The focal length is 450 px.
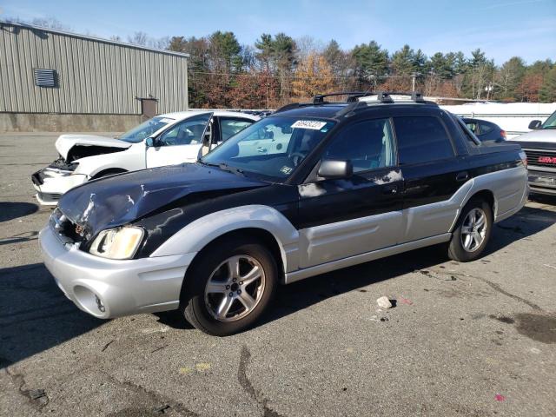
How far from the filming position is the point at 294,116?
4711 millimetres

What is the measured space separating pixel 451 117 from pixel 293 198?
2599 millimetres

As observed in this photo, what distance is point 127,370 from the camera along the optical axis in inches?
119

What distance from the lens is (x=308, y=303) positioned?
4.17m

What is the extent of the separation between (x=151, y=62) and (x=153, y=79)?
1226 mm

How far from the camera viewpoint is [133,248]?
306 centimetres

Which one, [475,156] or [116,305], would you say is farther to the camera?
[475,156]

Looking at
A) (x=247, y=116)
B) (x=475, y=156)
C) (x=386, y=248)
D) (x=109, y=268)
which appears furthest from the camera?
(x=247, y=116)

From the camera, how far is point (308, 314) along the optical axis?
3928 millimetres

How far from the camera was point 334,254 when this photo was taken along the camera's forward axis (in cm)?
402

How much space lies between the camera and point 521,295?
4.49m

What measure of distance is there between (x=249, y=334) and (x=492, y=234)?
4676mm

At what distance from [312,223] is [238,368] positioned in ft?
4.36

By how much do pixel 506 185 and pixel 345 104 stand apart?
2.53 meters

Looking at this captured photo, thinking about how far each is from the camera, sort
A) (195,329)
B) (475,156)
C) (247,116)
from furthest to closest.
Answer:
1. (247,116)
2. (475,156)
3. (195,329)

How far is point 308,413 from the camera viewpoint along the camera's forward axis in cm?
263

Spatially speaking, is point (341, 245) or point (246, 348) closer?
point (246, 348)

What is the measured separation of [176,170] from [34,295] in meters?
1.73

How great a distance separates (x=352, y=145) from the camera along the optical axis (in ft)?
14.0

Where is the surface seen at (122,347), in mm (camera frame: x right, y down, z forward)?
(-1149, 1028, 3318)

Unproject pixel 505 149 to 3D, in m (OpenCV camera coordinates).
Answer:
(2.90, -0.75, 5.74)

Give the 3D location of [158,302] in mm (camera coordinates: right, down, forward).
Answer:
(-840, 663, 3166)
